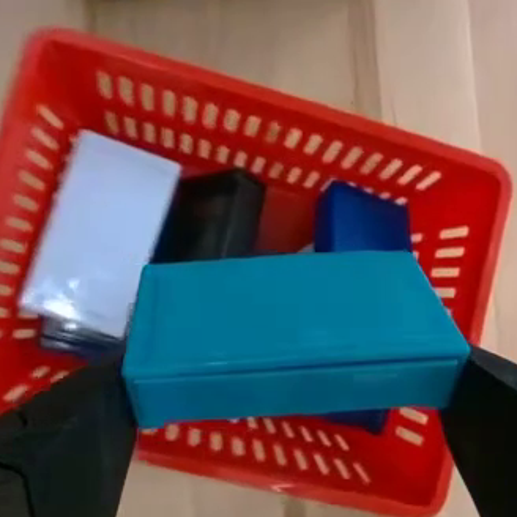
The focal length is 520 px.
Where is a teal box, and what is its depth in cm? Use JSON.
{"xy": [295, 333], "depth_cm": 9.7}
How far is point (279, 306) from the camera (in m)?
0.104
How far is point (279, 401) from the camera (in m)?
0.096
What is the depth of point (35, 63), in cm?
14.7
